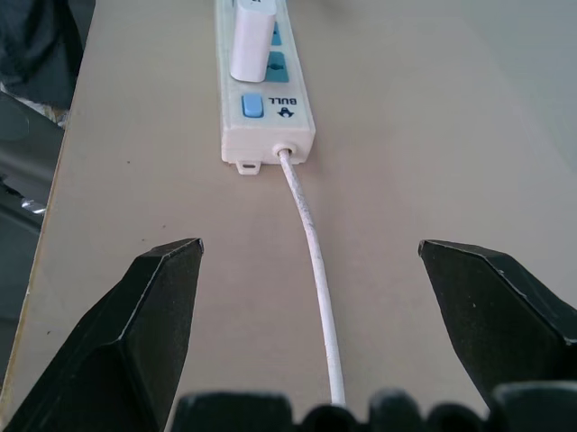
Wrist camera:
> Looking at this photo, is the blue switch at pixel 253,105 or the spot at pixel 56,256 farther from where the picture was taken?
The blue switch at pixel 253,105
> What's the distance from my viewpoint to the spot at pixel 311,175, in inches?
Roughly 10.2 in
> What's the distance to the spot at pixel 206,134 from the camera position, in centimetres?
Roughly 25.7 cm
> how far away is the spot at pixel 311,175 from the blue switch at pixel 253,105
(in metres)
Roughly 0.065 m
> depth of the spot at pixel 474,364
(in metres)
Roughly 0.078 m
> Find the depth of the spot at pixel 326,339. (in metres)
Roughly 0.177 m
